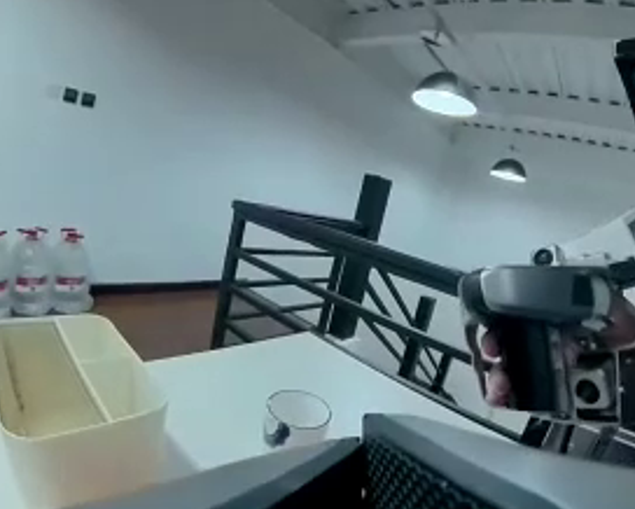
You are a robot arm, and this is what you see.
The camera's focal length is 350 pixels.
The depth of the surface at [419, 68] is 386.3 cm.
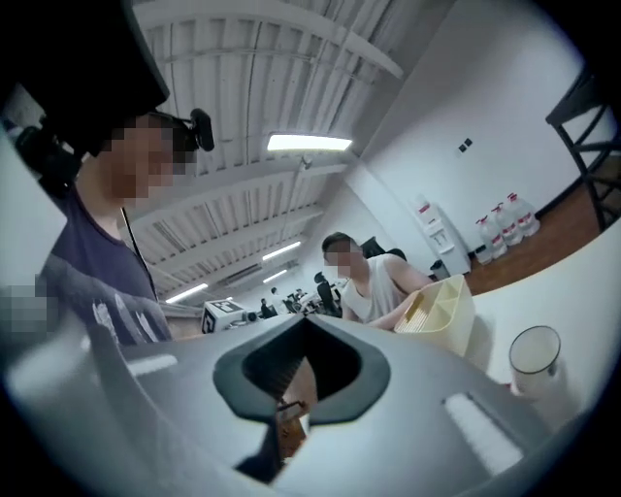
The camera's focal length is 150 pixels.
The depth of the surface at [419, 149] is 169.3 cm.
